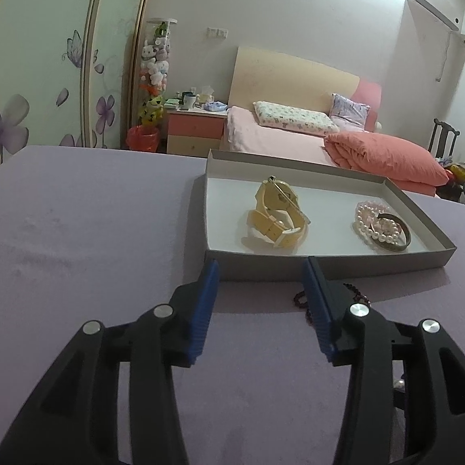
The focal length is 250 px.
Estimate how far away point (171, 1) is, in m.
1.46
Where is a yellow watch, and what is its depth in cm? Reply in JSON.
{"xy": [274, 194], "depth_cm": 28.8}
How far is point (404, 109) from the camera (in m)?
2.36
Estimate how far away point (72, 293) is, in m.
0.15
